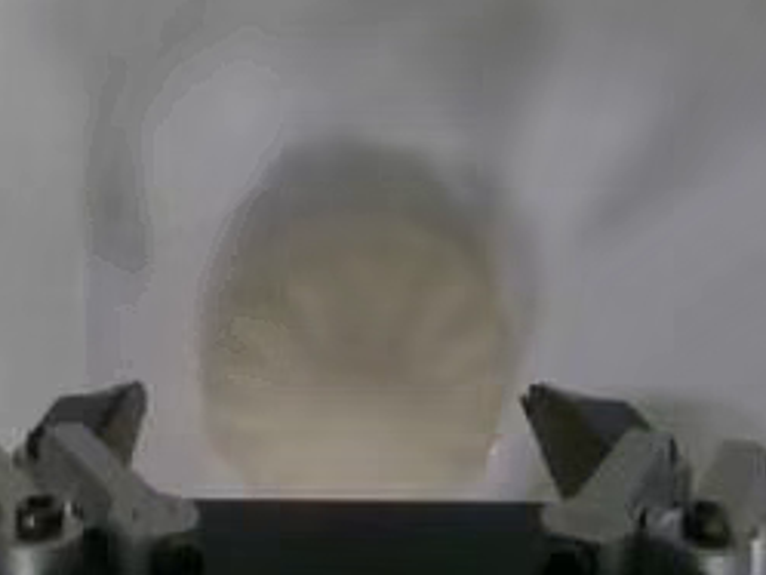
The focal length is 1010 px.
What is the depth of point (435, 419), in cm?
27.8
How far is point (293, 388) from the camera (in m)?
0.276
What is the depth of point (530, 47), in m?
0.274
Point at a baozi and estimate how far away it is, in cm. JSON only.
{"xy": [352, 336], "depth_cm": 27.7}
